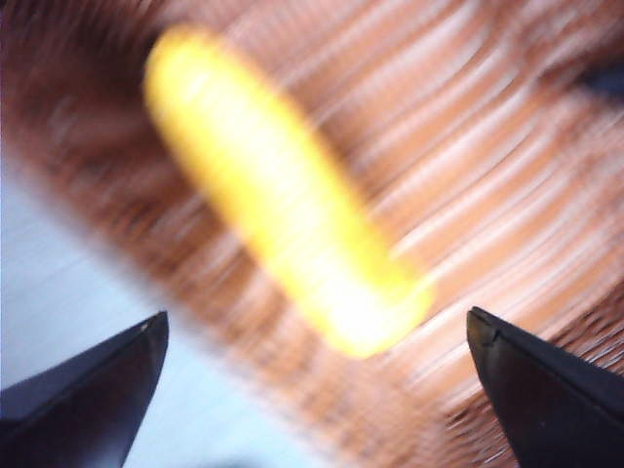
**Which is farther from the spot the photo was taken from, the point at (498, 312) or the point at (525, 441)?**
Looks like the point at (498, 312).

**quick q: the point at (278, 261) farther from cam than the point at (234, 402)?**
no

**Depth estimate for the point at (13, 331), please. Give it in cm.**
28.2 centimetres.

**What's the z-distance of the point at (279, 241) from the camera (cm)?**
The camera is 22.1 centimetres from the point at (279, 241).

